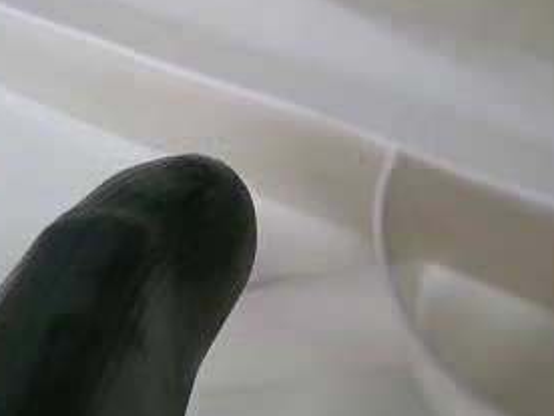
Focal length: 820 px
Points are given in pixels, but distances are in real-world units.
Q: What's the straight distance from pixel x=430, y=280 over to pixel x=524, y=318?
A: approx 1.7 cm
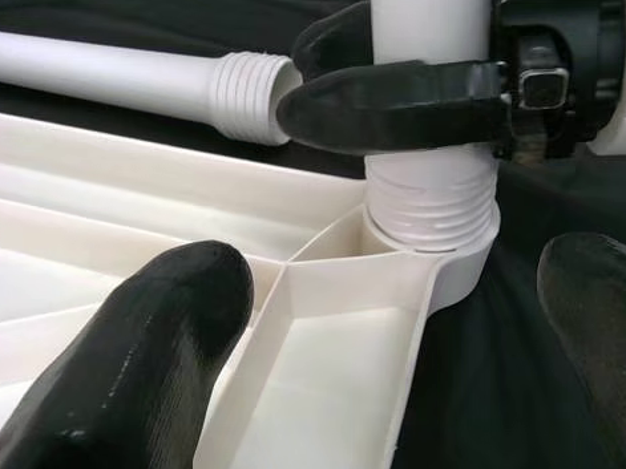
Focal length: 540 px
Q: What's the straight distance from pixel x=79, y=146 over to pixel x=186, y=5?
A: approx 27.8 cm
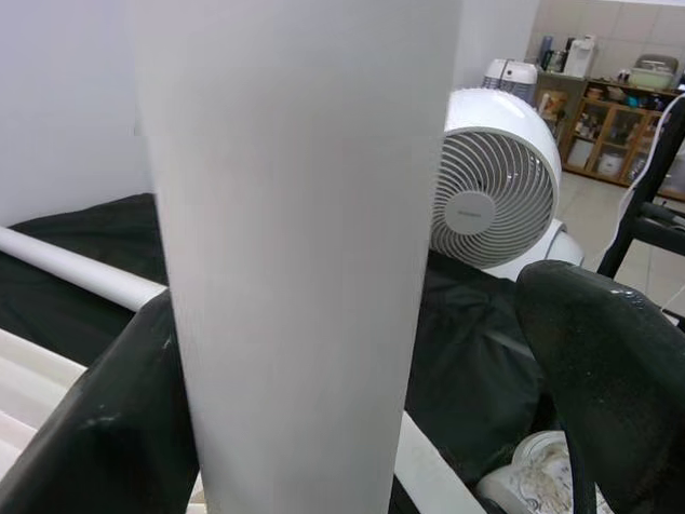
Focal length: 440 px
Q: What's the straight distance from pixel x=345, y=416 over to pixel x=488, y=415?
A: approx 41.2 cm
